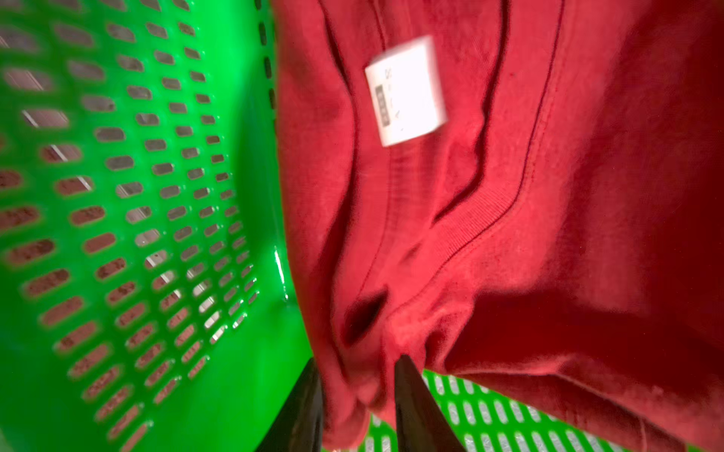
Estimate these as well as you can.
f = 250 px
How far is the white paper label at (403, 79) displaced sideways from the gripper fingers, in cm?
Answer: Right by 1.3 cm.
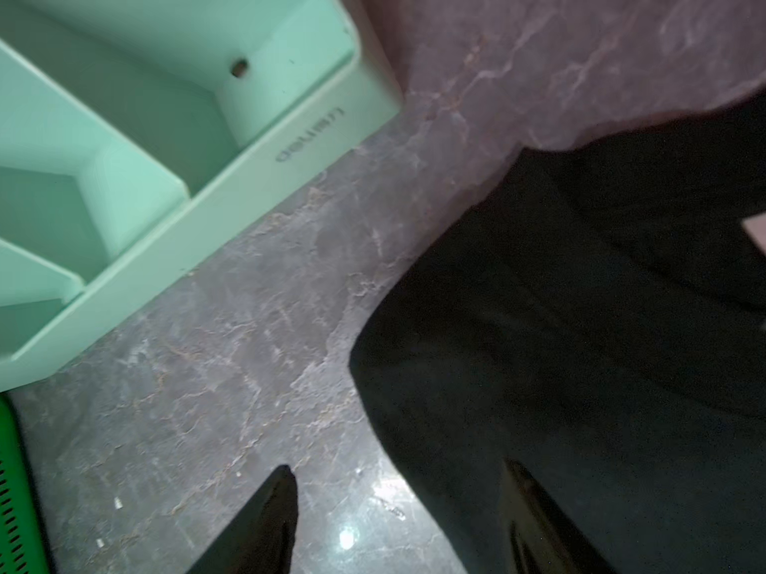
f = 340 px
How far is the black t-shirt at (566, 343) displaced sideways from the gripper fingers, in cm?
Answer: Right by 5.9 cm.
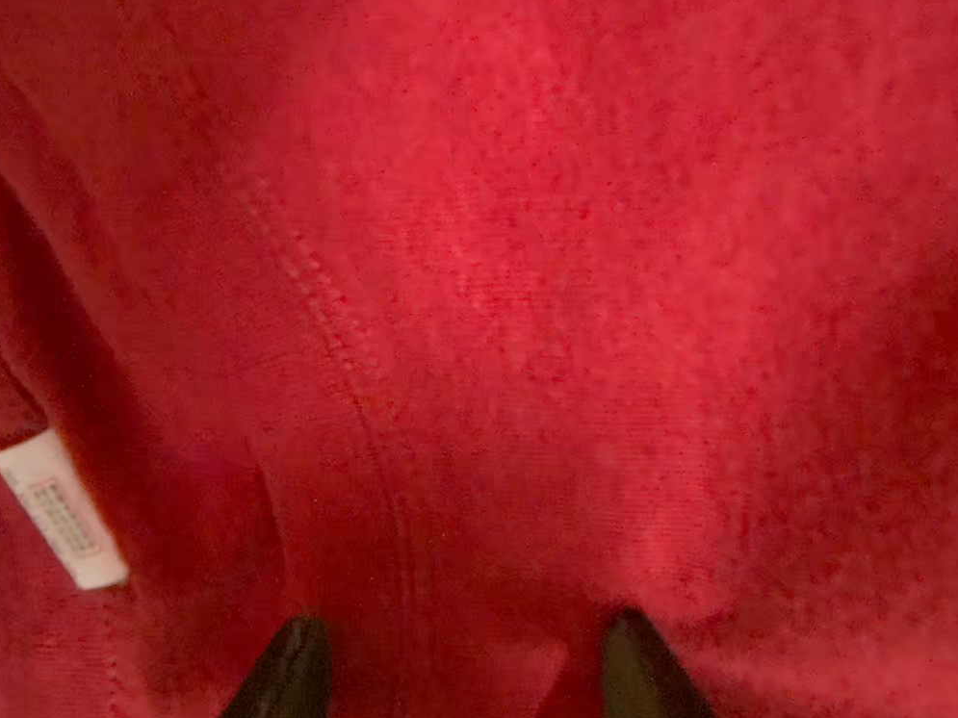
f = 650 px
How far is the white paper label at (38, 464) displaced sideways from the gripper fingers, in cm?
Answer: Left by 7.0 cm.
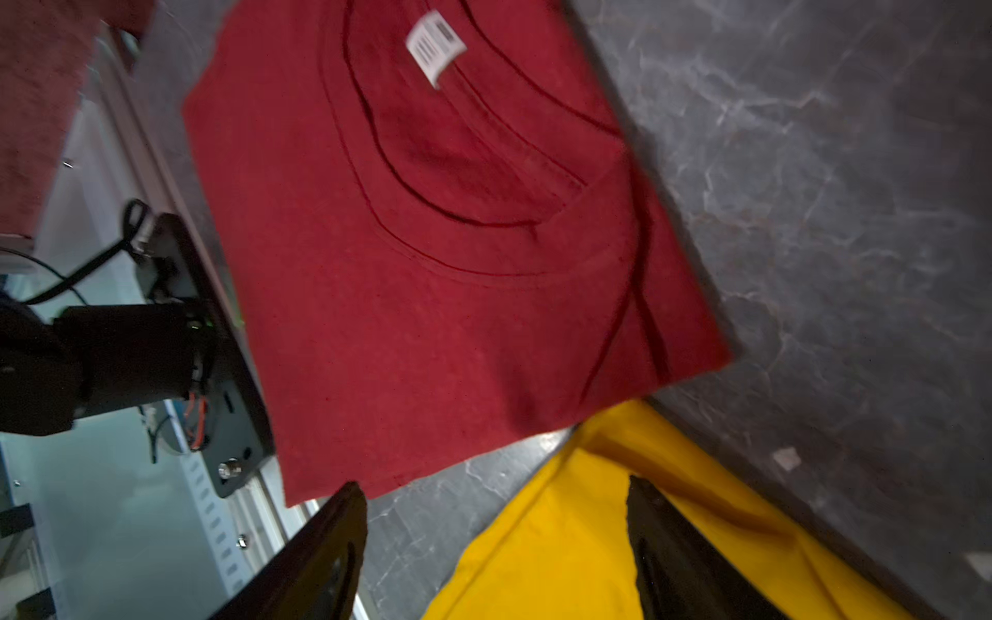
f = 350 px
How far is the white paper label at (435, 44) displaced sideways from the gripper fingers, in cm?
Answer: Left by 2.6 cm.
